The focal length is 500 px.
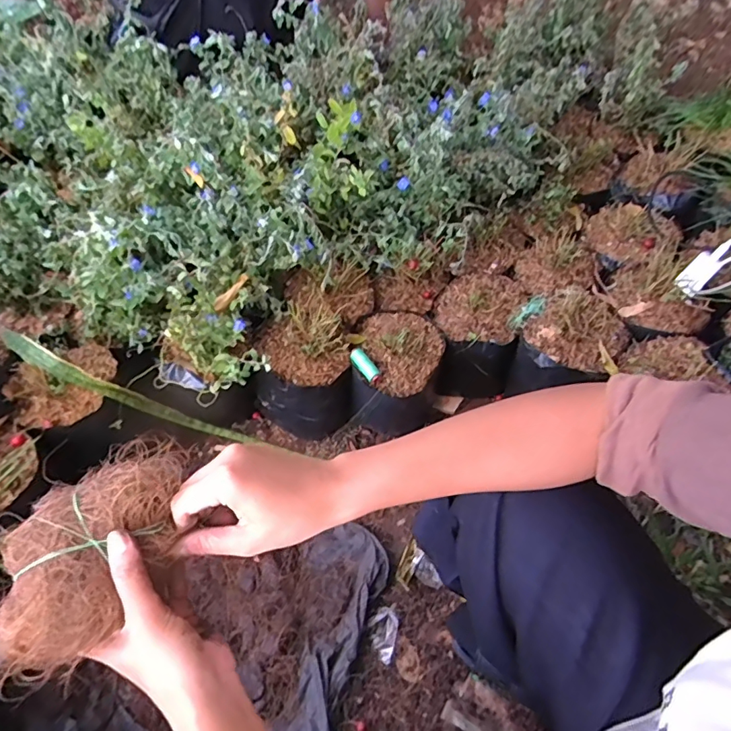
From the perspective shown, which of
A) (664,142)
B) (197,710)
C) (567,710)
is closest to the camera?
(197,710)

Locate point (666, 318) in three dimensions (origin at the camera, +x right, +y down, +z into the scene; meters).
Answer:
(0.435, -0.068, 0.716)

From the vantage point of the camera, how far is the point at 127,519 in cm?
31.2

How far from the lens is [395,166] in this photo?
89.0 centimetres

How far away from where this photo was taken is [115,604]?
0.299 m

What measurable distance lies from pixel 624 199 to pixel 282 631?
89.0 centimetres

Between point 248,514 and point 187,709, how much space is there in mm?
112

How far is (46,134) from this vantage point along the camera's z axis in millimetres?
889

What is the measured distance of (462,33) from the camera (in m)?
1.068

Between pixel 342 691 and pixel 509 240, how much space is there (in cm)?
73.3

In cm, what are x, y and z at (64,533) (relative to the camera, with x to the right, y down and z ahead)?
(-18.4, 10.2, 30.2)

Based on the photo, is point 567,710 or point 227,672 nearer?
point 227,672

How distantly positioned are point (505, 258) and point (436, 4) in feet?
1.967

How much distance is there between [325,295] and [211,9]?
2.077 feet

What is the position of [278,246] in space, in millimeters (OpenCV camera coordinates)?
(-131, -180, 747)

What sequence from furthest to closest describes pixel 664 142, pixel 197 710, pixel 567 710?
pixel 664 142
pixel 567 710
pixel 197 710

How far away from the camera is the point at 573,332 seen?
27.77 inches

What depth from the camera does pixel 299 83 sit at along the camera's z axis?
94.4cm

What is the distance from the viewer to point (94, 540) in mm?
305

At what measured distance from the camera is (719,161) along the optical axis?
2.698 ft

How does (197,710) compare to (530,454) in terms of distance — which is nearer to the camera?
(197,710)

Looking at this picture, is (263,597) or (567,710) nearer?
(567,710)

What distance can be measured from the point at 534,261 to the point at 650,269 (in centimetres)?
17.3
